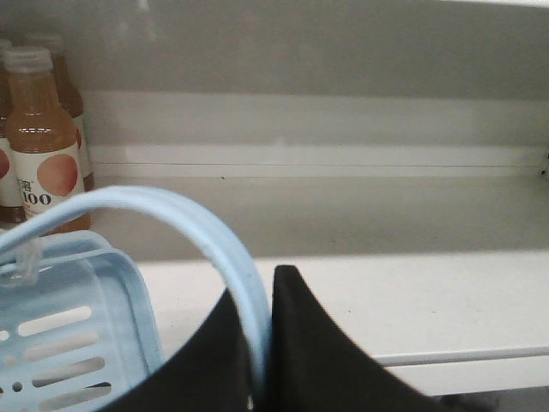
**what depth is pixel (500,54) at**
Its depth is about 600 mm.

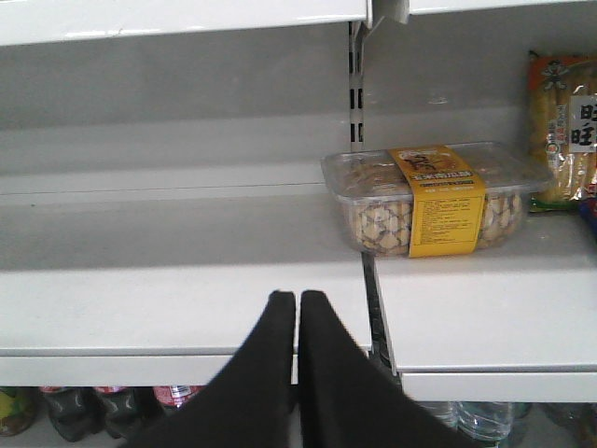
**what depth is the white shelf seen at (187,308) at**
Its depth is about 475 mm.

